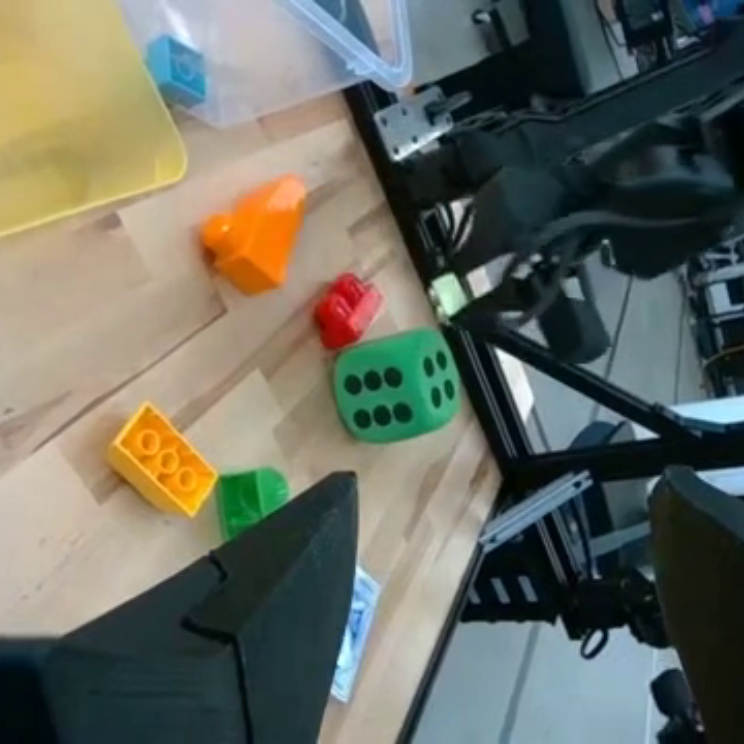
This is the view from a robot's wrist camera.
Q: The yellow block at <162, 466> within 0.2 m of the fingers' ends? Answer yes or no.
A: No
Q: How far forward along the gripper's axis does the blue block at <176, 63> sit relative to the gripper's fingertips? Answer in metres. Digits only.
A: 0.357
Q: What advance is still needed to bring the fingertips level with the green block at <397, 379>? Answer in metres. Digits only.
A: 0.395
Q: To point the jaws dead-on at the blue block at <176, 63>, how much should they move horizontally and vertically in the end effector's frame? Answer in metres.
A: 0.176 left, 0.098 up
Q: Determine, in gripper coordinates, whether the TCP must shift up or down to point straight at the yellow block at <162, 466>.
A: down
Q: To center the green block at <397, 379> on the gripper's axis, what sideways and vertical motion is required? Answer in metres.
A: 0.046 left, 0.124 down
